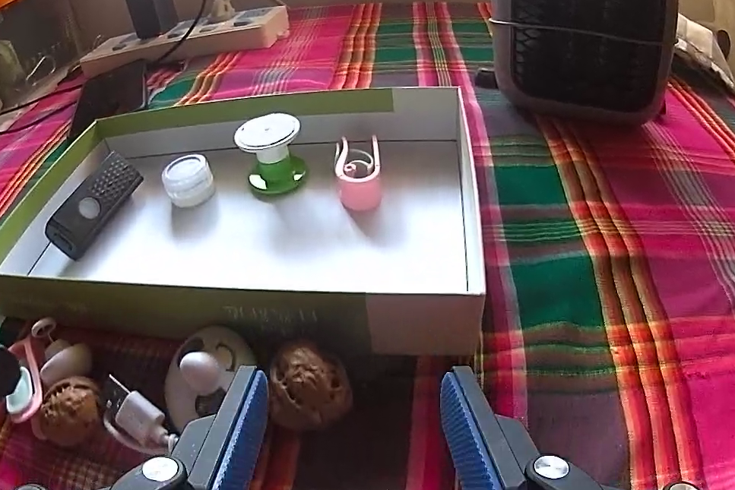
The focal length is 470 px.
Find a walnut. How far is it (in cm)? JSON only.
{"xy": [310, 386], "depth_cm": 13.7}
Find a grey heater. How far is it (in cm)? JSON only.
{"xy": [582, 17], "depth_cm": 21.8}
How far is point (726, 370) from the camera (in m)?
0.138
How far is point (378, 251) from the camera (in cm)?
20.6
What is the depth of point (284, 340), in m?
0.169
